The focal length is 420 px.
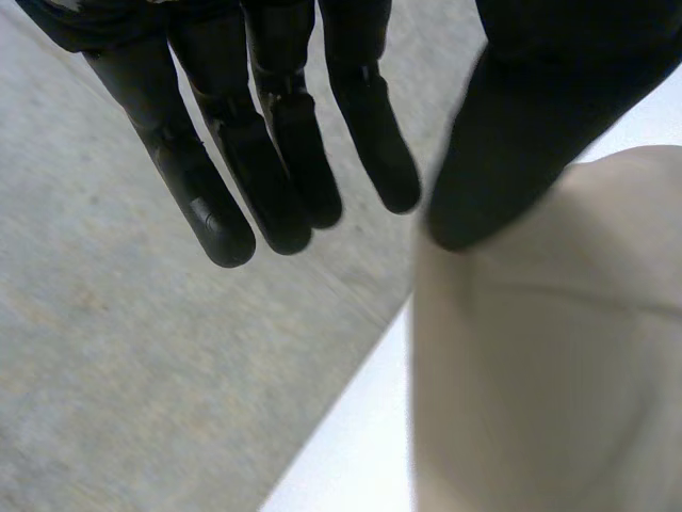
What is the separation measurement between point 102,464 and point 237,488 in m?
0.197

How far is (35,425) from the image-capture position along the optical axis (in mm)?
573

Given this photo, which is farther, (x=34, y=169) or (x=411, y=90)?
(x=411, y=90)

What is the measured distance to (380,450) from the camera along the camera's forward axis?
0.543 metres

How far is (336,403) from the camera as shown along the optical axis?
2.263 ft

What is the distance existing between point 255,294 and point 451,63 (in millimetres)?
565

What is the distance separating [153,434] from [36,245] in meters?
0.318

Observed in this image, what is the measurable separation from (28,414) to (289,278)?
407mm

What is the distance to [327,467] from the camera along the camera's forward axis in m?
0.599

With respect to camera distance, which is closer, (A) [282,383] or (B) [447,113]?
(A) [282,383]

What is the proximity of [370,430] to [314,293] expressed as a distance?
9.07 inches

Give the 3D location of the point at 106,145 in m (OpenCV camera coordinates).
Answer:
(-0.347, -0.168, 0.610)

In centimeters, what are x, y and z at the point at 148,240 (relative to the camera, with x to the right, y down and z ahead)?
(-28.9, -2.9, 62.3)

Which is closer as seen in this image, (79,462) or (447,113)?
(79,462)

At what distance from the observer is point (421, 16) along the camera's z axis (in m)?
0.775

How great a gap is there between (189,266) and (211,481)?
33.2cm

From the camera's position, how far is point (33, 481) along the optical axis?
57.0cm

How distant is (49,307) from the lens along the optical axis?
58.2 centimetres

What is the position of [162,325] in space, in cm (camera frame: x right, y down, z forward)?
(-26.9, 9.9, 62.4)

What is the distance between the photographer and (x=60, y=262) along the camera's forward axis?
1.928 feet

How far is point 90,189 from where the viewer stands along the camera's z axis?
602 millimetres
